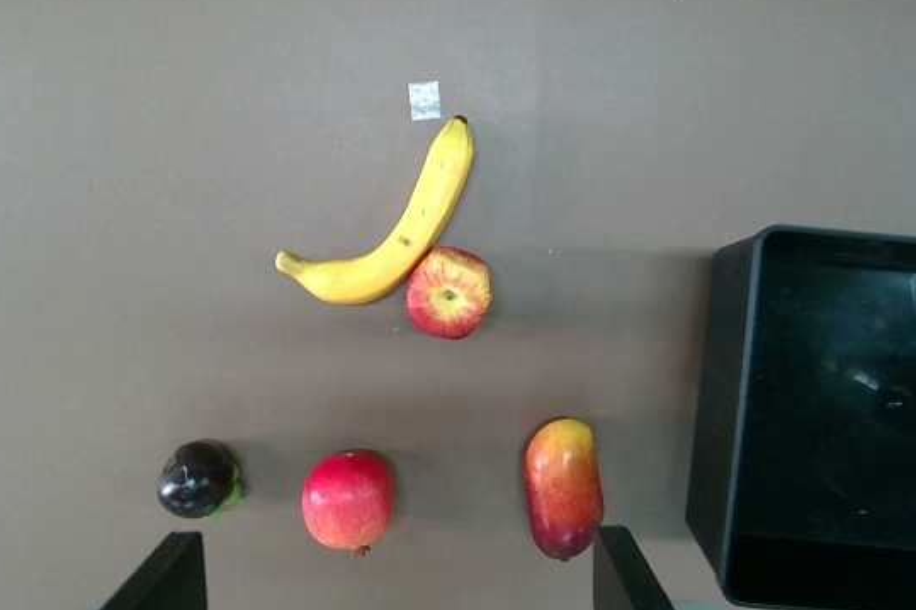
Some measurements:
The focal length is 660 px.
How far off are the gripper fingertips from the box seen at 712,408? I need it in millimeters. About 414 mm straight-line.
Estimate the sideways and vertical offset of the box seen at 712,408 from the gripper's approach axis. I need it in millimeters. Shift 219 mm right and 58 mm down.
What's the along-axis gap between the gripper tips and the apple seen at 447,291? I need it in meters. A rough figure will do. Close to 0.34 m.
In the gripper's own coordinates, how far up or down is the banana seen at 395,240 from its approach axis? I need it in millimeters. You'd move 73 mm up.
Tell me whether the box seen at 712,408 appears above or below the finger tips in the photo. In the photo, the box seen at 712,408 is above the finger tips.
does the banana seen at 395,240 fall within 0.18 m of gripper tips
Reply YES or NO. NO
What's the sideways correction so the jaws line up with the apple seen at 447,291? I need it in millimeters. My estimate is 11 mm right.
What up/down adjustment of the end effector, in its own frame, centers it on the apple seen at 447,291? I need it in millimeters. Move 35 mm up.
